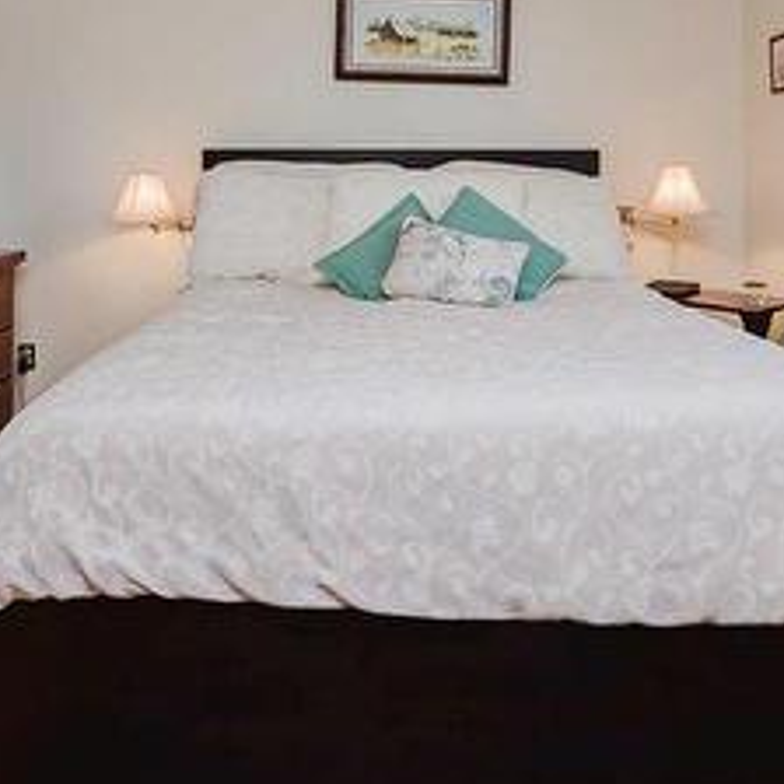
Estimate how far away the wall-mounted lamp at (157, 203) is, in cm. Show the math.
Edges: (113, 217), (191, 217)
True size ≈ 29.4 cm
Size in the image = 191 − 113 = 78 px
Focal length ≈ 1060 px
Depth = focal length × true size ÷ size in the image = 1060 × 29.4 ÷ 78 = 399.5 cm
